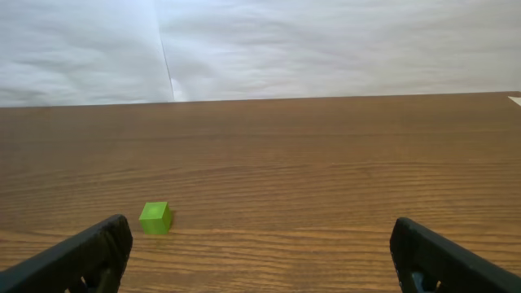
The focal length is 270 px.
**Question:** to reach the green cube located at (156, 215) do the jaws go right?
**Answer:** Nope.

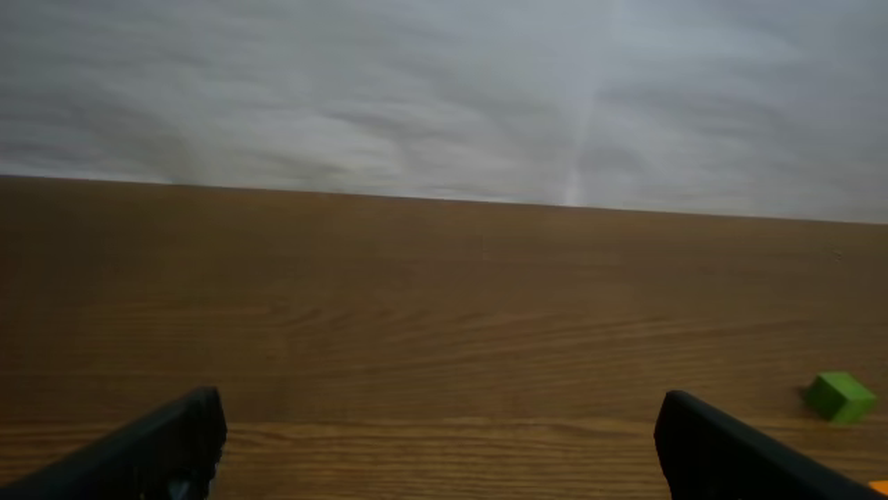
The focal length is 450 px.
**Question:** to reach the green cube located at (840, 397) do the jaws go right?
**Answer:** Yep.

